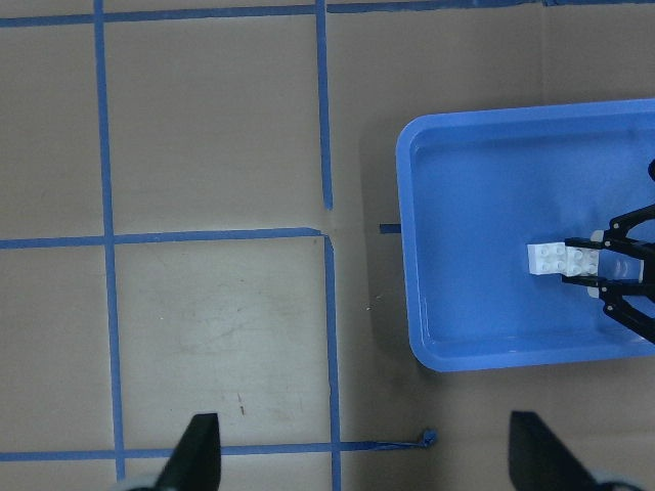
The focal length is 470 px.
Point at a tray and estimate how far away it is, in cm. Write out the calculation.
Position in the image: (430, 347)
Edges: (523, 108), (542, 364)
Span in pixels = sqrt((542 - 523)^2 + (364 - 108)^2) = 257 px
Physical span: about 26.5 cm
Distance = focal length * physical span / span in pixels = 470 * 26.5 / 257 = 48.5 cm
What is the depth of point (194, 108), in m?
0.52
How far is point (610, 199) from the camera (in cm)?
51.8
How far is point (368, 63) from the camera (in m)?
0.52
